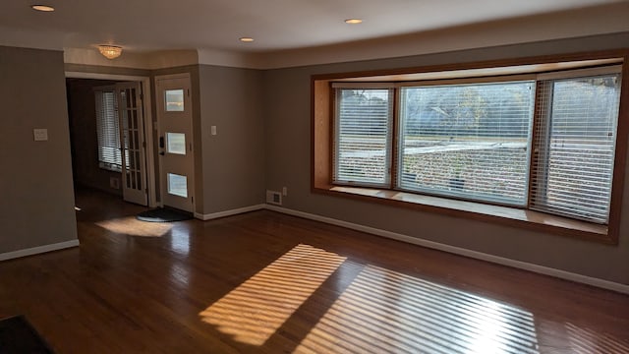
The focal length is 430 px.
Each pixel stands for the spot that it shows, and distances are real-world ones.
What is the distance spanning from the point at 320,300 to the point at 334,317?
293mm

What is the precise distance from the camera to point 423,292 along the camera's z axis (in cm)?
348

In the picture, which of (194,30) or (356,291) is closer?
(356,291)

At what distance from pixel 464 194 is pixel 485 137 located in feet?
2.27

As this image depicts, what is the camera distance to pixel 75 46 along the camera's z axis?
5164 millimetres

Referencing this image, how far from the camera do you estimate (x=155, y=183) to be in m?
6.53

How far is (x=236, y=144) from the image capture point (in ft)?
19.6

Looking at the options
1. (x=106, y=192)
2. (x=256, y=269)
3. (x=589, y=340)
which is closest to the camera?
(x=589, y=340)

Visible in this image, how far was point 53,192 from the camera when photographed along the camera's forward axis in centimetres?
446

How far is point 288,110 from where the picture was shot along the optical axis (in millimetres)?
5945

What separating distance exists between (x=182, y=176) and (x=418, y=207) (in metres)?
3.31

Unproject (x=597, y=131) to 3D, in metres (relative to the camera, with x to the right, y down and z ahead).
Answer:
(2.49, -0.40, 3.81)

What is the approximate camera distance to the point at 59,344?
8.78ft

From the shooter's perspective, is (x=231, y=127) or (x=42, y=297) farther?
(x=231, y=127)

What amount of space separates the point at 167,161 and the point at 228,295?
3437 mm

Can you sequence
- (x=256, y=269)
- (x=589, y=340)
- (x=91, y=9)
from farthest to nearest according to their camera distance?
1. (x=256, y=269)
2. (x=91, y=9)
3. (x=589, y=340)

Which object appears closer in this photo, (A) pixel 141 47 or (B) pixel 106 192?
(A) pixel 141 47

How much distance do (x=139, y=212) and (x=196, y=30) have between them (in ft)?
10.3

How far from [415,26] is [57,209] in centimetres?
402

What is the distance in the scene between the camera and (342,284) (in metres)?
3.64

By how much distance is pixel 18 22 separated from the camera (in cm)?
371

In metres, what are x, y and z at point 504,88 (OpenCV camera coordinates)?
(2.03, -0.94, 4.62)

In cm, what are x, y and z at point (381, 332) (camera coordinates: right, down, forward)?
(44, 102, 283)
